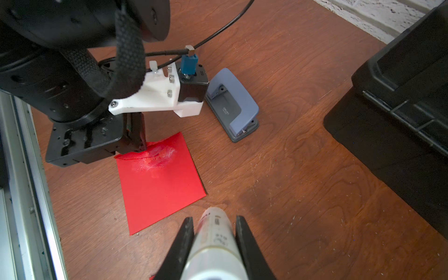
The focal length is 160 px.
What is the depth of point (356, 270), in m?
0.19
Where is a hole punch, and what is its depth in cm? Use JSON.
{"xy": [232, 106], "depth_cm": 27.5}
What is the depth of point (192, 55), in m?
0.14
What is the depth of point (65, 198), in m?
0.23
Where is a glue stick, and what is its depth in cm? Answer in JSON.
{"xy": [216, 242], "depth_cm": 6.2}
